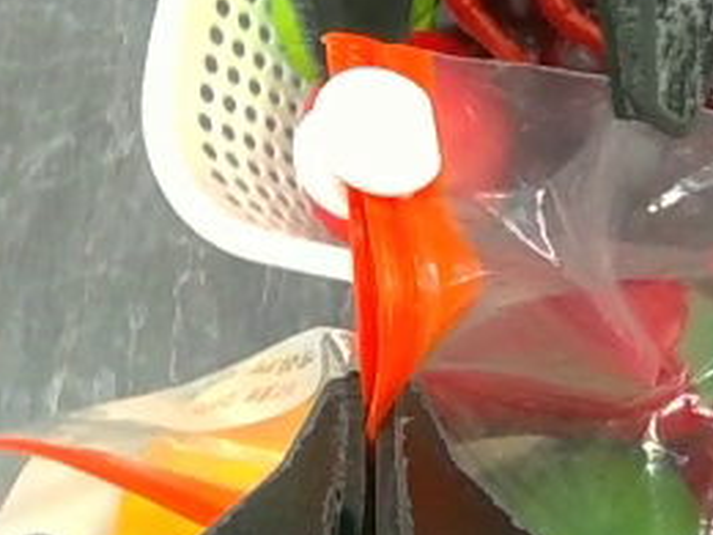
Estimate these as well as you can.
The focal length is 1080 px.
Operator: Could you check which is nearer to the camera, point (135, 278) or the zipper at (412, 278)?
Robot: the zipper at (412, 278)
